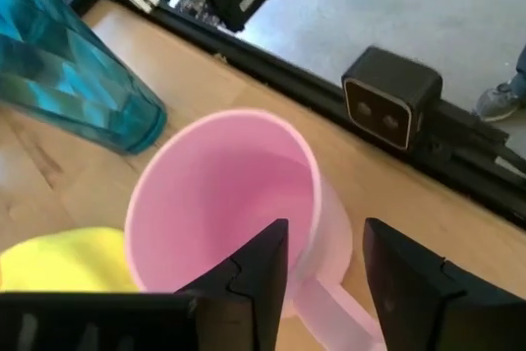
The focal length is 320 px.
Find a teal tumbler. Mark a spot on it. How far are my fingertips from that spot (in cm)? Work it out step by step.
Where the fingertips would meet: at (328, 232), depth ≈ 11.0 cm
Teal tumbler: at (54, 75), depth ≈ 20.6 cm
Ahead = object depth - fingertip depth = 20.6 - 11.0 = 9.6 cm
Right of the fingertips ≈ -17.0 cm
Down from the fingertips ≈ -8.6 cm
Distance = √(ahead² + right² + down²) = √(9.6² + (-17.0)² + (-8.6)²) = 21.3 cm
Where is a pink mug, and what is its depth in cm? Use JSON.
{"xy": [231, 178], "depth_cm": 17.4}
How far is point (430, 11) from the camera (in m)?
1.231
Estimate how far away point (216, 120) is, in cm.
13.9
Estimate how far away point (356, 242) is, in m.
0.195
